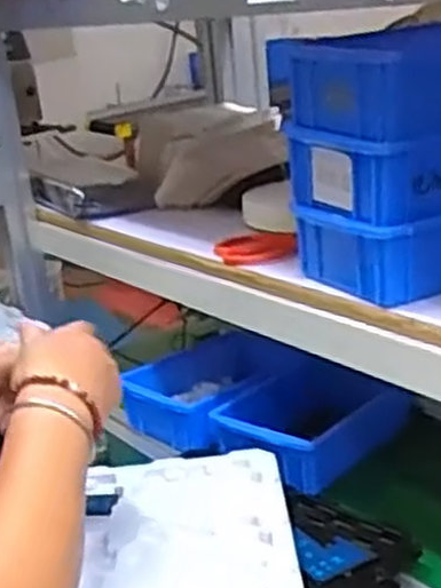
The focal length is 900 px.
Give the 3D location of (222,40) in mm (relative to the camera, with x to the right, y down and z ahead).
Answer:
(2, -331, 1219)

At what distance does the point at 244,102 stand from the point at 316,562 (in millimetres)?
721

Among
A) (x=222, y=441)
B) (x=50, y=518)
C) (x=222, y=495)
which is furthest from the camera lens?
(x=222, y=441)

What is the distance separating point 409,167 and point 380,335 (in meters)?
0.118

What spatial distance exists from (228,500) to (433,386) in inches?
9.92

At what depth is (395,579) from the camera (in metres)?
0.702

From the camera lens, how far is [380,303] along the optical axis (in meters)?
0.671

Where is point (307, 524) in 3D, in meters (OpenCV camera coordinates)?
(0.075, 0.200, 0.766)

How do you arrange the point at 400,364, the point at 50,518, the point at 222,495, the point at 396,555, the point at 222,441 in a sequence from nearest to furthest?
the point at 50,518 → the point at 400,364 → the point at 396,555 → the point at 222,495 → the point at 222,441

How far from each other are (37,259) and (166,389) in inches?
9.45

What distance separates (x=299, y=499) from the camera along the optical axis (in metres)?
0.803

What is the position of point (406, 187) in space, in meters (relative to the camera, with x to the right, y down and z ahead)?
(0.128, -0.073, 0.641)

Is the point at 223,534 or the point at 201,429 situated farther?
the point at 201,429

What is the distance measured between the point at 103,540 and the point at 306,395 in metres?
0.291

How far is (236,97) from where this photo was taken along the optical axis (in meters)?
1.249

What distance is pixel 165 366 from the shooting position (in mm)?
1027

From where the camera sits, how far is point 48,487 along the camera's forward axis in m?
0.540

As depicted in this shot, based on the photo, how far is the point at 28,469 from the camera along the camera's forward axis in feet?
1.778

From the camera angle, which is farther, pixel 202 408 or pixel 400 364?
pixel 202 408

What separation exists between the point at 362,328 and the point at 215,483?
23.4cm

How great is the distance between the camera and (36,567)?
498mm

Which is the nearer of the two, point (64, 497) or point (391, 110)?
point (64, 497)

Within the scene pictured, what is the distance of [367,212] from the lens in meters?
0.659
